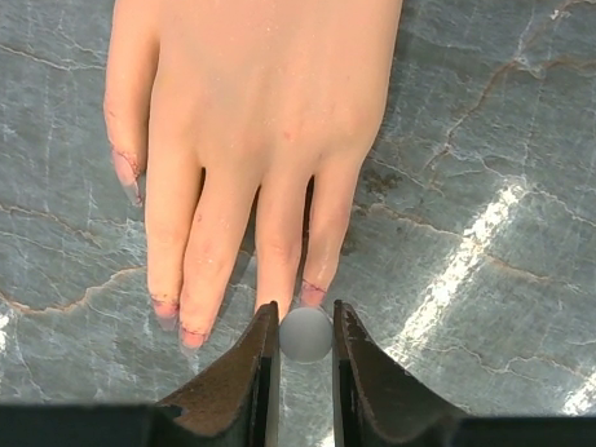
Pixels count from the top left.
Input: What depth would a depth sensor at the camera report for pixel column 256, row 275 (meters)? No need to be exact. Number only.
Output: 0.20
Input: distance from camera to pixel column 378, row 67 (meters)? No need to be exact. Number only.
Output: 0.15
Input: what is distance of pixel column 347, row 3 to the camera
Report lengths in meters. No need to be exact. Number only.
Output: 0.14
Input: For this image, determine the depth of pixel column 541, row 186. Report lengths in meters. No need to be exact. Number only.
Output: 0.17
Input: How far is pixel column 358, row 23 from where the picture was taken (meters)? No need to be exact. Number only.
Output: 0.14
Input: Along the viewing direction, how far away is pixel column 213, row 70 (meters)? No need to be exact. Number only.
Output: 0.14
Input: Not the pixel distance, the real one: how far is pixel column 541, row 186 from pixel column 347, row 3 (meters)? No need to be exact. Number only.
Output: 0.09
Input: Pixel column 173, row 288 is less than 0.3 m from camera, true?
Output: Yes.
